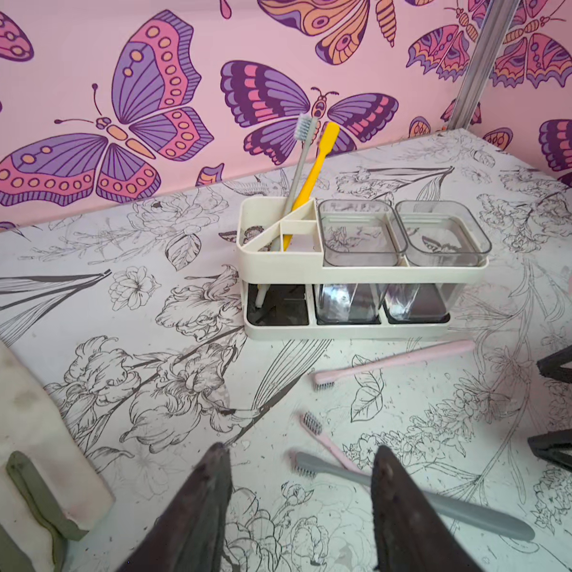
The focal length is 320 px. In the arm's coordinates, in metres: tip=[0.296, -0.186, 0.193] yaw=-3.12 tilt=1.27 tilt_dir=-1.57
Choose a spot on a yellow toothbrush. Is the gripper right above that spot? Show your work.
Yellow toothbrush: pixel (324, 146)
Going straight down, the gripper lands at: (286, 559)
Gap right in the picture ≈ 0.020 m
Gap up in the picture ≈ 0.240 m
Picture right, in the arm's axes = (cos(yaw), sin(yaw)) = (cos(-3.12), sin(-3.12)) = (-1.000, -0.022)
Picture up, in the arm's axes = (-sin(yaw), cos(yaw)) = (0.022, -1.000)
Move = gap right · picture right + gap up · picture up = 0.020 · (-1.000, -0.022) + 0.240 · (0.022, -1.000) = (-0.015, -0.240) m
Goal = tip + move = (0.296, -0.186) + (-0.015, -0.240) = (0.281, -0.426) m
Distance to move = √((-0.015)² + (-0.240)²) = 0.240 m
Lined up (within 0.02 m)? 0.240 ≥ 0.02, so no
